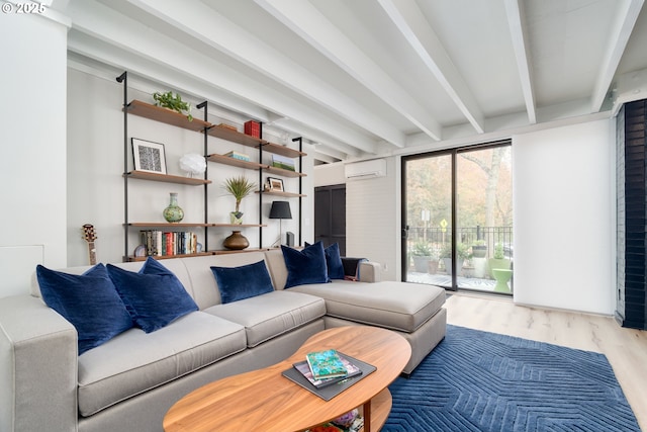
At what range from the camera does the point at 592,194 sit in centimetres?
368

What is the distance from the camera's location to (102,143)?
108 inches

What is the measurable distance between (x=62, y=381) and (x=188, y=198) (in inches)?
94.9

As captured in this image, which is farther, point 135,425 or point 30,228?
point 30,228

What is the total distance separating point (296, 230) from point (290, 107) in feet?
6.44

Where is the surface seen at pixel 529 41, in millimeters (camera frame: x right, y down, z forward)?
(1805, -1525, 2602)

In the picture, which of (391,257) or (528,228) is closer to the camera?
(528,228)

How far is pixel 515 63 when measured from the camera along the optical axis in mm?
2945

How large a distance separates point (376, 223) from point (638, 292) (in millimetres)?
3489

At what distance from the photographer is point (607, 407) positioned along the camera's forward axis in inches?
70.8

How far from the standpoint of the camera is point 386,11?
192 cm

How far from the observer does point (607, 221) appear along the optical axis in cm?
360

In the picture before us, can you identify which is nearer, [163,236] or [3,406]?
[3,406]

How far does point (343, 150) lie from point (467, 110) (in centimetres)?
240

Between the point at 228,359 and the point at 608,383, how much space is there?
2.57 metres

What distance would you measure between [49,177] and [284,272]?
201cm

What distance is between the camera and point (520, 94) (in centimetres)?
366

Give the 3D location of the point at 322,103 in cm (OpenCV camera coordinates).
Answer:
(-1, -126, 332)

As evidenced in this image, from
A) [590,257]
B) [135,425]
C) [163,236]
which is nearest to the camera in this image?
[135,425]

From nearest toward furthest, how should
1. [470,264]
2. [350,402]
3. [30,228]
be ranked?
1. [350,402]
2. [30,228]
3. [470,264]

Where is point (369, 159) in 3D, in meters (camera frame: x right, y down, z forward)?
(0.89, -1.10, 5.75)

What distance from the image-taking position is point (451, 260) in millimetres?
4879

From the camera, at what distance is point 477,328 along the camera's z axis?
10.5 feet
